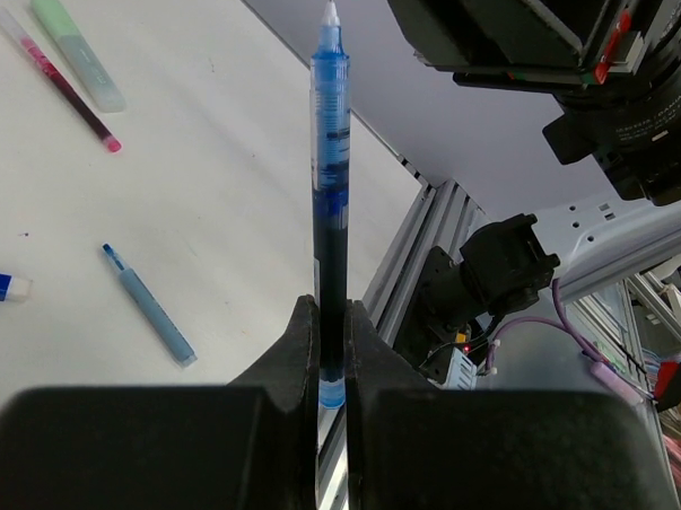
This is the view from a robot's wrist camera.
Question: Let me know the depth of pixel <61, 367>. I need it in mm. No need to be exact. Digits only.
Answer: 263

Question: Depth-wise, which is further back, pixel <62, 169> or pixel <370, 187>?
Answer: pixel <370, 187>

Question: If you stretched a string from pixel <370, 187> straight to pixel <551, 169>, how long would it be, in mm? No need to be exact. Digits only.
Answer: 323

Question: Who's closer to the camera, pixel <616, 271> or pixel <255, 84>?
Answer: pixel <255, 84>

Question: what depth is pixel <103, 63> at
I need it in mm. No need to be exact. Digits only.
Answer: 403

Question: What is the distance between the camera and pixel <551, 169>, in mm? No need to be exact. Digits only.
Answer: 701

